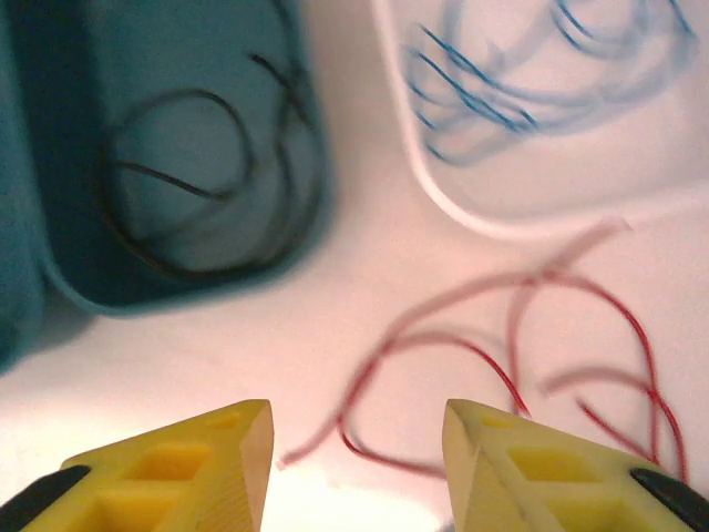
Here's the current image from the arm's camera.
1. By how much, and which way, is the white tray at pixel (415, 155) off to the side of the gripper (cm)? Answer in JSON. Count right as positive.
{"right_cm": 3.5}
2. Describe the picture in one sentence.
Loose red wire-like strands lie on a pale surface beside a teal tray holding black strands and a white tray holding blue ones, with yellow gripper fingers at the bottom.
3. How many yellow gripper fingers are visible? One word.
Two
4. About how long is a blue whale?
A large adult blue whale can be up to about 30 meters long.
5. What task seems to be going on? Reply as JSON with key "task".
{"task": "sorting wires by color"}
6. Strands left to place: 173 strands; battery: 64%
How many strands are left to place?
173 strands
